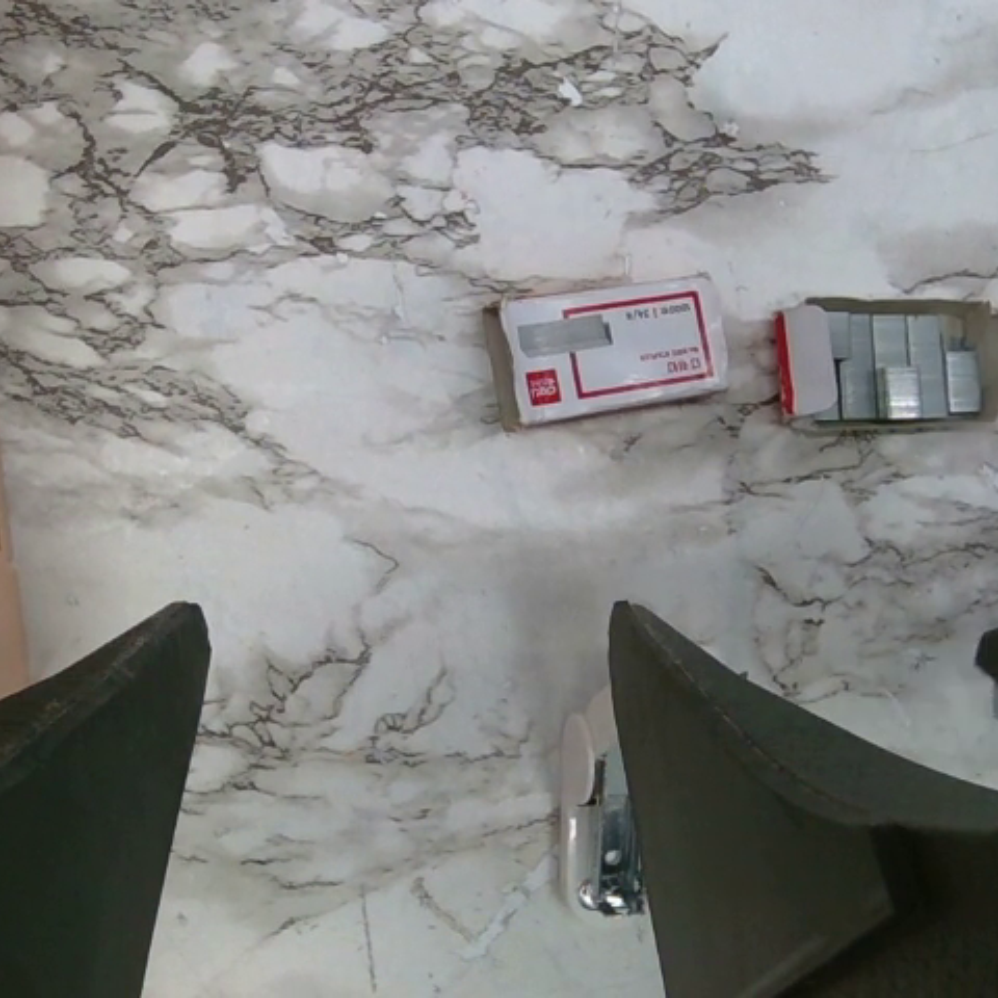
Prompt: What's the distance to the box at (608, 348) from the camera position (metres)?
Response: approximately 0.268 m

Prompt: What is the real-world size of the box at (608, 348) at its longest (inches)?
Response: approximately 2.8 in

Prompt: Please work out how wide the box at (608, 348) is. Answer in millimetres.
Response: approximately 35 mm

